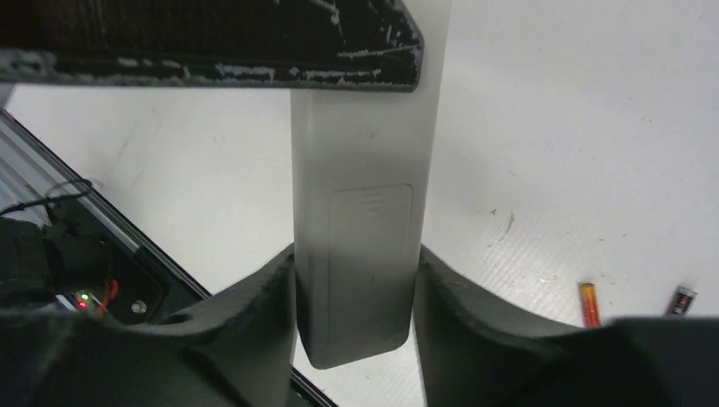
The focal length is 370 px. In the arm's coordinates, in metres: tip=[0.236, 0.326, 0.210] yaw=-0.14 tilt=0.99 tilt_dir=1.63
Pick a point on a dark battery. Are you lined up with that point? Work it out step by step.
Dark battery: pixel (685, 296)
Where the gripper would land if lowered vertically: (356, 250)
Error right in the image ≈ 0.197 m
Error up in the image ≈ -0.040 m
Image right, in the arm's axes = (cos(yaw), sin(yaw)) = (cos(-0.14), sin(-0.14)) = (0.990, -0.140)
Image up, in the arm's axes = (-sin(yaw), cos(yaw)) = (0.140, 0.990)
Move = error right · image right + error up · image up = 0.197 · (0.990, -0.140) + (-0.040) · (0.140, 0.990) = (0.189, -0.067) m
Goal = tip + move = (0.236, 0.326) + (0.189, -0.067) = (0.425, 0.259) m
Distance to move = √(0.189² + (-0.067)²) = 0.201 m
Lined up (within 0.02 m)? 0.201 ≥ 0.02, so no
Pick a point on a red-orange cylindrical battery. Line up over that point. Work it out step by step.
Red-orange cylindrical battery: pixel (588, 294)
Where the gripper would land if lowered vertically: (356, 250)
Error right in the image ≈ 0.133 m
Error up in the image ≈ -0.042 m
Image right, in the arm's axes = (cos(yaw), sin(yaw)) = (cos(-0.14), sin(-0.14)) = (0.990, -0.140)
Image up, in the arm's axes = (-sin(yaw), cos(yaw)) = (0.140, 0.990)
Move = error right · image right + error up · image up = 0.133 · (0.990, -0.140) + (-0.042) · (0.140, 0.990) = (0.126, -0.060) m
Goal = tip + move = (0.236, 0.326) + (0.126, -0.060) = (0.362, 0.266) m
Distance to move = √(0.126² + (-0.060)²) = 0.140 m
Lined up to begin with (within 0.02 m)? 0.140 ≥ 0.02, so no
